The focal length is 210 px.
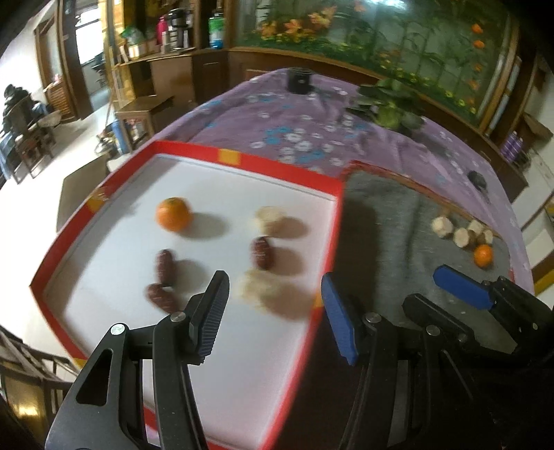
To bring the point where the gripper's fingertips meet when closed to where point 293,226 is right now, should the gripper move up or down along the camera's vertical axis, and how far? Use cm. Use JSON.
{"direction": "up", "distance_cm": 3.4}

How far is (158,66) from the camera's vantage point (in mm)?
1047

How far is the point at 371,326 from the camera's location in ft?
0.230

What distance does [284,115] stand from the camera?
1.212 ft

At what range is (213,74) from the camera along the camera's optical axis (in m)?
1.149

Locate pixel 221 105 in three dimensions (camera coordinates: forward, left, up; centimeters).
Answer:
(36.5, 10.5, 23.8)

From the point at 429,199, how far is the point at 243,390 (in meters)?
0.334

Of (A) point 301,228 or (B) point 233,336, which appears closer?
(B) point 233,336

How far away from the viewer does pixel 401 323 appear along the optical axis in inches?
6.19

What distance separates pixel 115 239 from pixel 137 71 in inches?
81.55

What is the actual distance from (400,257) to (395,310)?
0.062 meters

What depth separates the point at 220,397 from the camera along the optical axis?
0.109 metres

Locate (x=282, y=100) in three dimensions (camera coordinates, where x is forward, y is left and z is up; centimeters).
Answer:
(41.3, -1.7, 27.7)

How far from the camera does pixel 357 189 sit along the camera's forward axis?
25.1 cm

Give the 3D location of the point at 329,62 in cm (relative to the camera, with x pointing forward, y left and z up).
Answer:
(94.7, -32.1, 95.7)

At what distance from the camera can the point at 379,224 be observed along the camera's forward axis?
0.226 meters

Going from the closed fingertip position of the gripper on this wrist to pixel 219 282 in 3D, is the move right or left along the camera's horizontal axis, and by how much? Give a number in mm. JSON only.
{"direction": "left", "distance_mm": 28}

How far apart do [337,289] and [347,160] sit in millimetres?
252

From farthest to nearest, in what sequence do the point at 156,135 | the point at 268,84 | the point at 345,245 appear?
the point at 268,84
the point at 156,135
the point at 345,245

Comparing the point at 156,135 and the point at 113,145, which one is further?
the point at 113,145

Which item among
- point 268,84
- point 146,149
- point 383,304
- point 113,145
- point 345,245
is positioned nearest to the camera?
point 383,304

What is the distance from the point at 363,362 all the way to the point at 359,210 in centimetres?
19.9

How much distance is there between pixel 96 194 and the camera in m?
0.180

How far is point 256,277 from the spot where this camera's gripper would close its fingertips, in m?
0.017

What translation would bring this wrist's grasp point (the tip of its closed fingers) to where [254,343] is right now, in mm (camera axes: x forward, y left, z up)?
(7, 14, -50)

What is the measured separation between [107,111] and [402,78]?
2490 millimetres

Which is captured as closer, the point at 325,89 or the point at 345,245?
the point at 345,245
